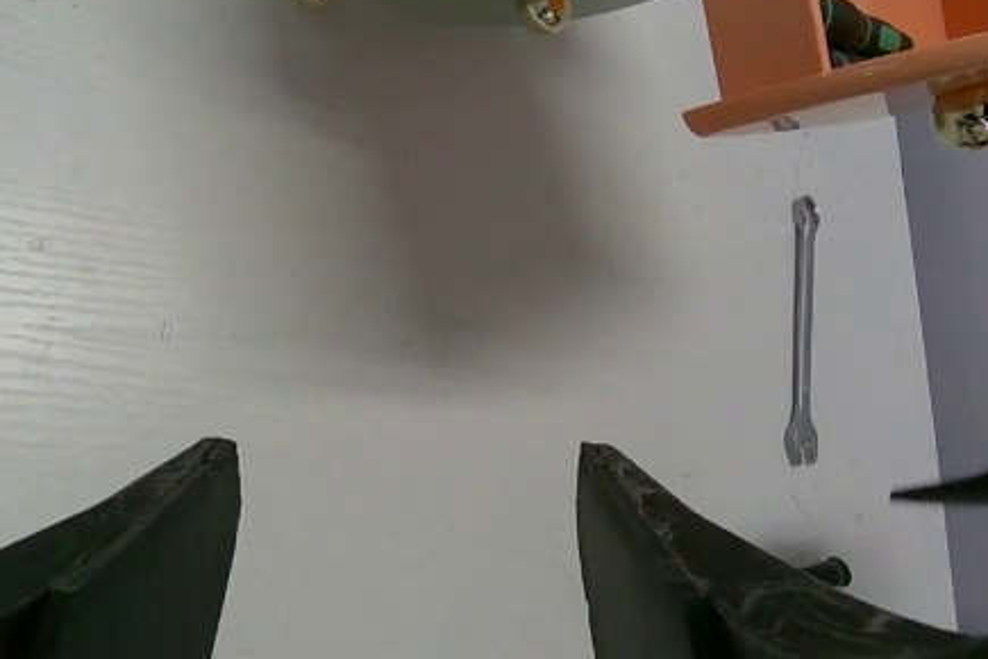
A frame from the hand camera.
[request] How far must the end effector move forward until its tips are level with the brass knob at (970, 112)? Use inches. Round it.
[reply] 6 inches.
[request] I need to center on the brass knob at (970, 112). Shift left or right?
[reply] Right.
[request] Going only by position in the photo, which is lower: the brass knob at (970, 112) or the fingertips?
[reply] The fingertips.
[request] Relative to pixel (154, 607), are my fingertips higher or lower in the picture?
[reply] Higher.
